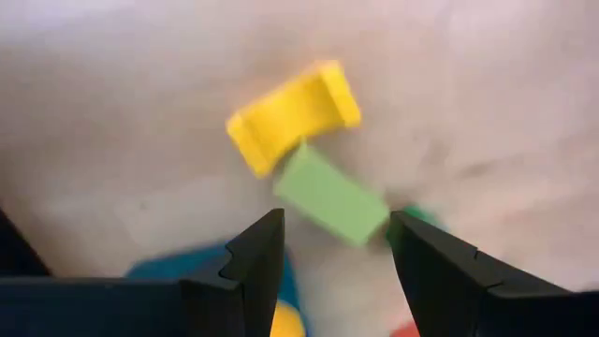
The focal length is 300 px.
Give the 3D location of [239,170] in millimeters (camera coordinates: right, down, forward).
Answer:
(-38, -1, 183)

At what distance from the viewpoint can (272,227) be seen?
87 millimetres

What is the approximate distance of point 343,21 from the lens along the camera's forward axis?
15.7 centimetres

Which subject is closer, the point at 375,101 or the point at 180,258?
the point at 375,101

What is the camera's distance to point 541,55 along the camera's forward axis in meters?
0.175

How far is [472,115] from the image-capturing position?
185 millimetres

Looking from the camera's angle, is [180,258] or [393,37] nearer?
[393,37]

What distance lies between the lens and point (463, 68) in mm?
173

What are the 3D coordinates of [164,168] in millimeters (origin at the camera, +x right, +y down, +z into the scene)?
(-81, -2, 178)

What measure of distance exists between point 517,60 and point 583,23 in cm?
3.9

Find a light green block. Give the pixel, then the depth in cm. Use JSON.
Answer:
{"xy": [329, 195], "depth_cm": 16.5}

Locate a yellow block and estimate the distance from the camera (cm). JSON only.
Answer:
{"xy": [292, 114], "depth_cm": 16.2}

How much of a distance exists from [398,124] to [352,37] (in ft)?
0.188

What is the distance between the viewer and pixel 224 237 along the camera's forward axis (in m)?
0.200

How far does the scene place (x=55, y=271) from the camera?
197 mm

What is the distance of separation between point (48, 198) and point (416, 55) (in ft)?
0.753

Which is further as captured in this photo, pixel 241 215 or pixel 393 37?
pixel 241 215

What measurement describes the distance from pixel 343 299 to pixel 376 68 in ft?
0.548

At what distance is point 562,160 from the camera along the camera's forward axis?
0.203m
